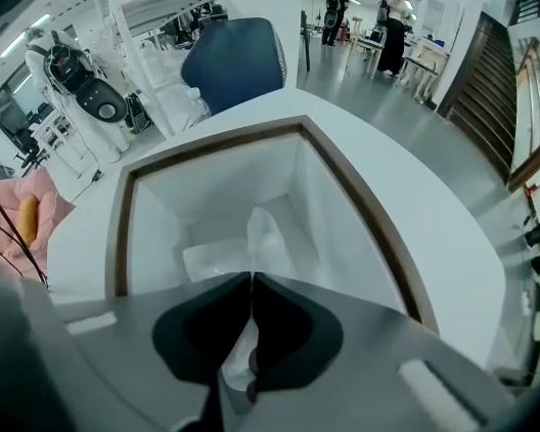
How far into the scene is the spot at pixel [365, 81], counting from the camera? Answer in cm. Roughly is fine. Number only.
129
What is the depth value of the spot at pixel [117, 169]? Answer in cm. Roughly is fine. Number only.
107
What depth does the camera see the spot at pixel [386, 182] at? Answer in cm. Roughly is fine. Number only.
18
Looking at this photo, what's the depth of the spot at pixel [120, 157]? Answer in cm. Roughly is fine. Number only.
111
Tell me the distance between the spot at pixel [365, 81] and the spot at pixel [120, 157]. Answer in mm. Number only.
2902
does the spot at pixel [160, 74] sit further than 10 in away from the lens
Yes
